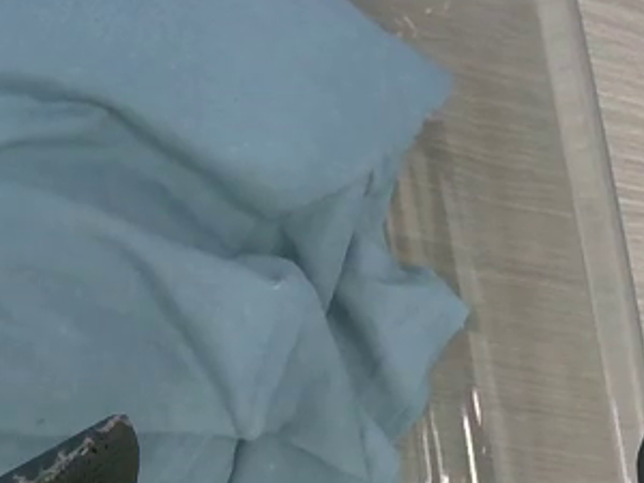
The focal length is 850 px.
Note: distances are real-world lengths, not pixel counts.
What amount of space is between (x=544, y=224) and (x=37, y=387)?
9.46 inches

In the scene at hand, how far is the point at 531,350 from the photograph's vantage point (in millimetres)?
380

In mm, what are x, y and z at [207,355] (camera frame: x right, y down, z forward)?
(-39, 40, 294)

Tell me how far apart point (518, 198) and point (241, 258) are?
6.04 inches

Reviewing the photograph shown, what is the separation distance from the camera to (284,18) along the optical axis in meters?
0.318

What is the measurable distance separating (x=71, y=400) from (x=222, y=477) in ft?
0.234

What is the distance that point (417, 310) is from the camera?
0.355 m

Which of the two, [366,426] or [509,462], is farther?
[509,462]

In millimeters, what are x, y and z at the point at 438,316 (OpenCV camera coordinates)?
(50, 32, 358)

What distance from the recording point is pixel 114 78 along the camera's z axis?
287 mm

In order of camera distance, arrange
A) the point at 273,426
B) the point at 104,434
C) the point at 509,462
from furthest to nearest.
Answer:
the point at 509,462
the point at 273,426
the point at 104,434

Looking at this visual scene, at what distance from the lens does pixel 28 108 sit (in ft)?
0.917

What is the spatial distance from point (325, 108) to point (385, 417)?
12.9cm

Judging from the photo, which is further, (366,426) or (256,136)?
(366,426)

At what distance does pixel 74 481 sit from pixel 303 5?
0.237 metres

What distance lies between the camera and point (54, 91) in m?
0.280

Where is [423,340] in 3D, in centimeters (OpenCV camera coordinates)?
(4.4, 4.2, 35.5)

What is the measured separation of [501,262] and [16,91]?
0.711 ft

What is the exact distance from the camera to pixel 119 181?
0.296 metres

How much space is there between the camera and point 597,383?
1.247ft

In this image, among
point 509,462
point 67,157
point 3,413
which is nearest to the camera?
point 3,413

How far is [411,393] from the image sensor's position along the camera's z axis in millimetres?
351
